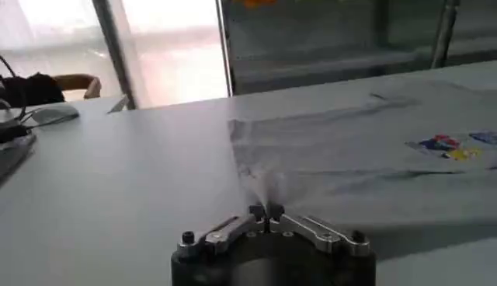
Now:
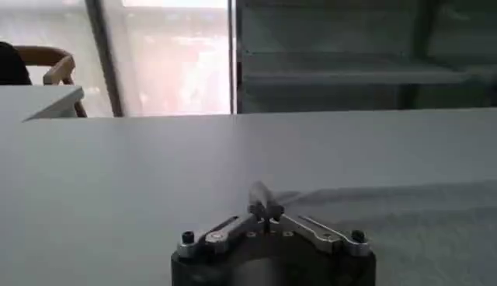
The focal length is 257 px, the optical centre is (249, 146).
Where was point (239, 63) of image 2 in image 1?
[231, 67]
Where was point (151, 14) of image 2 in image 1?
[156, 37]
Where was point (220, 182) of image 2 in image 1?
[223, 124]
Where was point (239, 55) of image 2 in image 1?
[231, 61]
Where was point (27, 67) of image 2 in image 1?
[63, 92]
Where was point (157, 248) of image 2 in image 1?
[199, 145]
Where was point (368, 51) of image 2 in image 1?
[338, 44]
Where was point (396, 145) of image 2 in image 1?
[322, 100]
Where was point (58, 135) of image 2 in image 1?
[130, 118]
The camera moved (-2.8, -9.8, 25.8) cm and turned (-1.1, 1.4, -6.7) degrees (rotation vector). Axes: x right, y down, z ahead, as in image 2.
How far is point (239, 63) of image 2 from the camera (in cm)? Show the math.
Same point in image 1: (231, 67)
Lens distortion: small
Corrected for the turn = (231, 67) rotated by (1.1, -1.4, 6.7) degrees = (234, 60)
Parallax in x = 234 - 239 = -5 px, too small to triangulate
Depth by eye ~ 80.4 cm
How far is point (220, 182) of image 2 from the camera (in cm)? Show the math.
Same point in image 1: (223, 124)
Lens distortion: small
Corrected for the turn = (223, 124) rotated by (1.1, -1.4, 6.7) degrees = (220, 116)
Parallax in y = 116 - 182 = -66 px
Pixels from centre = 116 - 146 = -30 px
Depth = (focal length * move down - pixels from centre * move ahead) / parallax = (257 * (-9.8) - (-30) * 25.8) / (-66) = (-2518.6 - (-774)) / (-66) = -1744.6 / (-66) = 26.4 cm
